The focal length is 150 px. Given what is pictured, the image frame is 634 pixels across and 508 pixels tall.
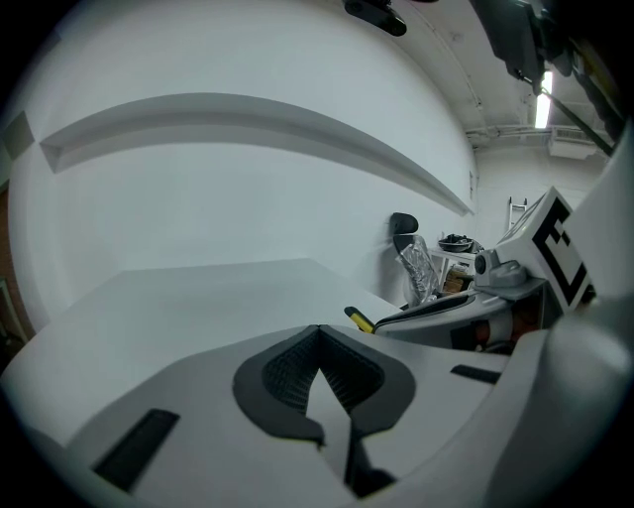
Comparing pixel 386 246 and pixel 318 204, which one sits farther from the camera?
pixel 386 246

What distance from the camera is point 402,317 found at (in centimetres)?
11.5

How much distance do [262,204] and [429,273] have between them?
4.100ft

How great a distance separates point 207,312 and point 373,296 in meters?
0.47

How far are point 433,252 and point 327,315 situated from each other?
167.4cm

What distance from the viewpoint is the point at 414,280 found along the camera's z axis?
0.89 meters

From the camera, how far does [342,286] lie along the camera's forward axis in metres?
0.51

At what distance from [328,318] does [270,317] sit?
13.4cm

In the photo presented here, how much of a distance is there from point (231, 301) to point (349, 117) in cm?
97.3

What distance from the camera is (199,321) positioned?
0.888 feet

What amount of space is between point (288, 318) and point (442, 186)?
1.92 meters

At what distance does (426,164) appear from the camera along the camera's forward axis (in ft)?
3.30

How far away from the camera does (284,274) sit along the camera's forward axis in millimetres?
586

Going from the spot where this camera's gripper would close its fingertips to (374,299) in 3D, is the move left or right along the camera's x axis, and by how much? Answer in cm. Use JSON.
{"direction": "right", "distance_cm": 16.4}

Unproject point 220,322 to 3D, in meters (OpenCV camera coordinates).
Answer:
(-0.216, 0.156, 0.283)

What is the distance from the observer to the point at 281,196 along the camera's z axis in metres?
0.71

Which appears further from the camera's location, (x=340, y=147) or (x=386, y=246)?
(x=386, y=246)

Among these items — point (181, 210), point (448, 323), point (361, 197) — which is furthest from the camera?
point (361, 197)

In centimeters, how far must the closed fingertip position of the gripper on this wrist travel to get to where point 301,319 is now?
24.1

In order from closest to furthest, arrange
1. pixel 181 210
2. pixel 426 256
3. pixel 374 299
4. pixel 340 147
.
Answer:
1. pixel 374 299
2. pixel 181 210
3. pixel 340 147
4. pixel 426 256

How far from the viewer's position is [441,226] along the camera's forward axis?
1621mm

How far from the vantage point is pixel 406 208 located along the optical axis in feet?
3.88

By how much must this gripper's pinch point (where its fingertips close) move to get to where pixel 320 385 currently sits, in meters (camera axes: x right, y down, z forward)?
(-0.003, 0.139, 0.066)

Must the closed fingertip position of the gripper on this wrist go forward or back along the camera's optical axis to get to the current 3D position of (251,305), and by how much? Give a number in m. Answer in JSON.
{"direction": "forward", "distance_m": 0.257}

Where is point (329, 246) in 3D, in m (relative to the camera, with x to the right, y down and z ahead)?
(0.074, -0.042, 0.895)

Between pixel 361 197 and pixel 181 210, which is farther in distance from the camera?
pixel 361 197

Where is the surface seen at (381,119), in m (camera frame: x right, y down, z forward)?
(0.410, -0.849, 0.715)
